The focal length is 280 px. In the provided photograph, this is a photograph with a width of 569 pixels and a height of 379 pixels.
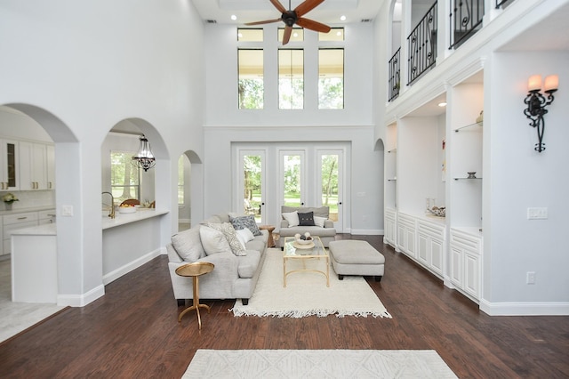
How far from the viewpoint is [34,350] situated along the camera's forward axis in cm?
250

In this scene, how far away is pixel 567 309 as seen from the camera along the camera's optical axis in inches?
121

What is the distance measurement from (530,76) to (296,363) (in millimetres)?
3814

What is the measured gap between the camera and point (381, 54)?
711 cm

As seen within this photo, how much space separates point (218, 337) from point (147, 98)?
13.4ft

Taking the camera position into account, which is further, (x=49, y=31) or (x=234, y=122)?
(x=234, y=122)

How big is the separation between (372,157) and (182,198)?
23.0 feet

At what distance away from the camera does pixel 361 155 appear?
313 inches

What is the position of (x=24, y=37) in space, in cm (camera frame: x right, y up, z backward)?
(-252, 147, -268)

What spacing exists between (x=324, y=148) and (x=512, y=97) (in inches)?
210

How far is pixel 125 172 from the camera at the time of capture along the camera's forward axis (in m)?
8.91

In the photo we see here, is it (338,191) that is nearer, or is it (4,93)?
(4,93)

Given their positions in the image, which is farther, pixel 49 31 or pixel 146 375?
pixel 49 31

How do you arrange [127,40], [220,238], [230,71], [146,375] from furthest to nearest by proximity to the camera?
[230,71], [127,40], [220,238], [146,375]

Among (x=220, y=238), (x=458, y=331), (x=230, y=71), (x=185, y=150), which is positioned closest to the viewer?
(x=458, y=331)

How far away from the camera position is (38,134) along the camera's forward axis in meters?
6.09

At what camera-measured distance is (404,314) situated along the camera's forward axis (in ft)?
10.4

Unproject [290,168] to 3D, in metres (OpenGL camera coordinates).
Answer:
(0.17, 0.63, -8.31)

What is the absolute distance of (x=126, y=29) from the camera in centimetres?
427

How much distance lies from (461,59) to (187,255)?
14.1 feet

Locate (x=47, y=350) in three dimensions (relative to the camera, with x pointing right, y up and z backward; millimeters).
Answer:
(-2143, -1459, -2502)

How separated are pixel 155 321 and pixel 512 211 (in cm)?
413

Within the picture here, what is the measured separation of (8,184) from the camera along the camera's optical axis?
215 inches
